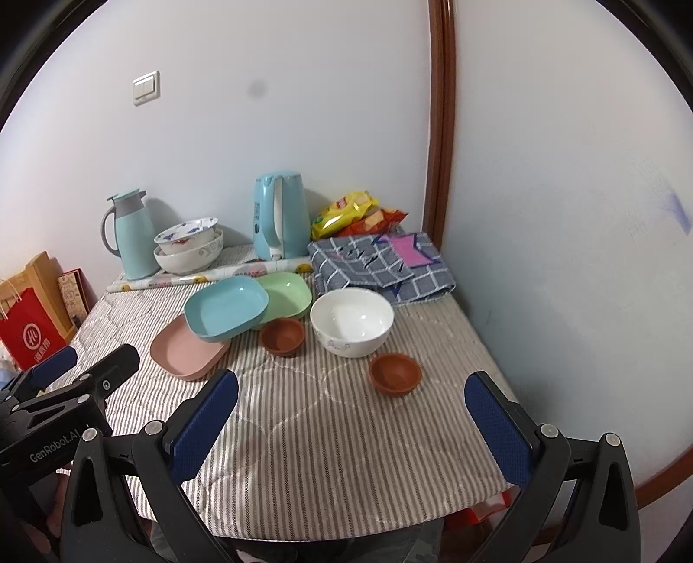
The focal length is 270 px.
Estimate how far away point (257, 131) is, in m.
0.564
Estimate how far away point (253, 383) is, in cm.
35.3
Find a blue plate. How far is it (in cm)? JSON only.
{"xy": [232, 305], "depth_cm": 43.4}
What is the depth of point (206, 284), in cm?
55.1
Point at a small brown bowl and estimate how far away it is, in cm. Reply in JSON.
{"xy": [395, 374], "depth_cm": 36.0}
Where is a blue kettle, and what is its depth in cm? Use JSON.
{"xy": [280, 218], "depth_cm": 55.3}
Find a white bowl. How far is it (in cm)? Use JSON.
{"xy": [350, 319], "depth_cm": 43.2}
